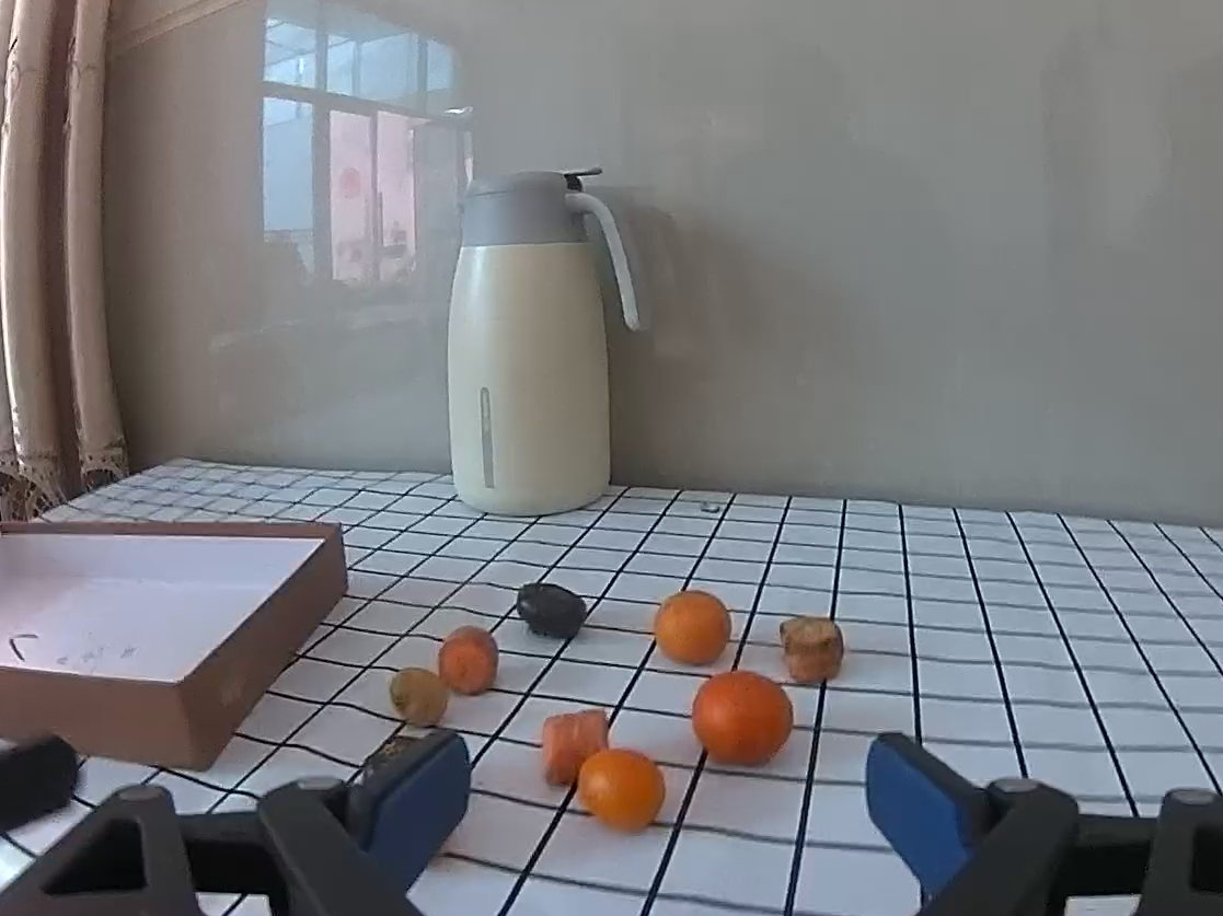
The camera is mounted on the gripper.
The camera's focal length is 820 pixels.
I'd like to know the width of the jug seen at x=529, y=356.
13 cm
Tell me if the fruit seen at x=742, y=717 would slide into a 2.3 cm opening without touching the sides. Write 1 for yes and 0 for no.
0
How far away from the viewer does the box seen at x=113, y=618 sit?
44 cm
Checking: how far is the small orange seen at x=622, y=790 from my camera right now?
29 cm
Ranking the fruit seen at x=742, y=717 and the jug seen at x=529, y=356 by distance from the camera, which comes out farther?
The jug
